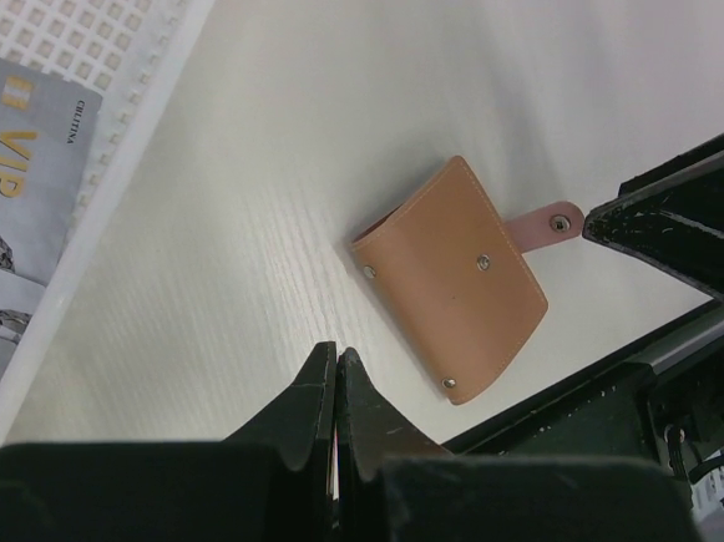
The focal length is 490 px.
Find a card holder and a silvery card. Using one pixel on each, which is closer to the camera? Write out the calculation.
Card holder: pixel (442, 259), depth ≈ 24.3 cm
Silvery card: pixel (10, 127), depth ≈ 18.3 cm
Depths: 18.3 < 24.3
Closer to the camera: silvery card
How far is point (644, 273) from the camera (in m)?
0.33
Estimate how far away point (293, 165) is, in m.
0.23
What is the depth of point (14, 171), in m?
0.18
